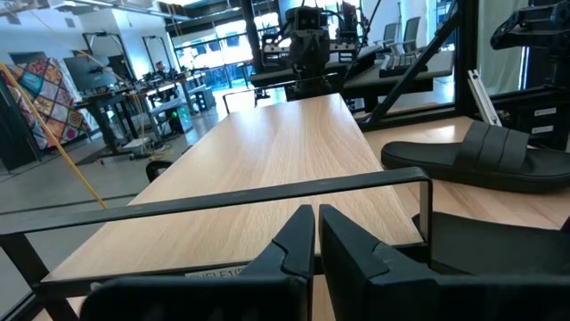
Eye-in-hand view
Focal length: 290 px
To be level with the strap seen at [517, 138], the gripper must still advance 28.7 centimeters.
In this image, the strap seen at [517, 138] sits on the gripper's right.
